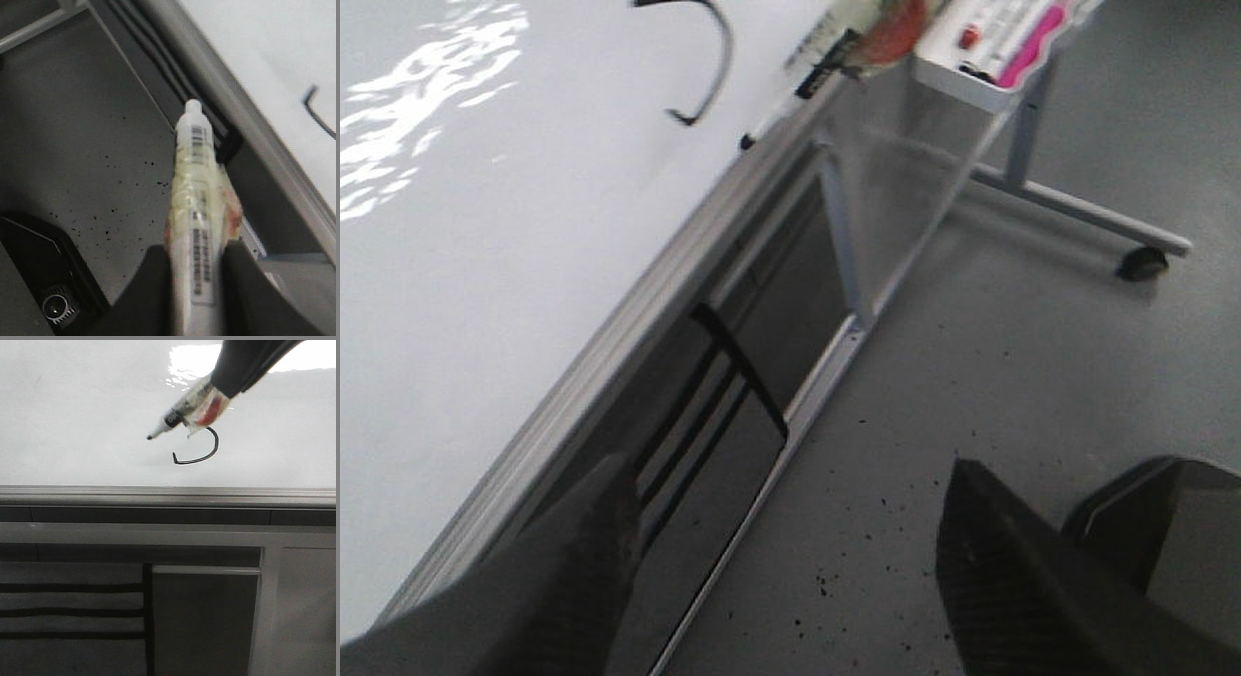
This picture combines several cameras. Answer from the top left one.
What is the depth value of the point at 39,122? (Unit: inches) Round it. Depth: 45 in.
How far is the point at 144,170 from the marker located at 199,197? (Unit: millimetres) I'd say 990 mm.
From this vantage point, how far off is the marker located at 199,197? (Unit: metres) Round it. Depth: 0.12 m.
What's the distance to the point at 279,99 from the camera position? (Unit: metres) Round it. Its depth is about 0.24 m.
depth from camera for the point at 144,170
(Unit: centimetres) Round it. About 111 cm.
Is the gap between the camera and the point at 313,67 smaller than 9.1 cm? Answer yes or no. No.
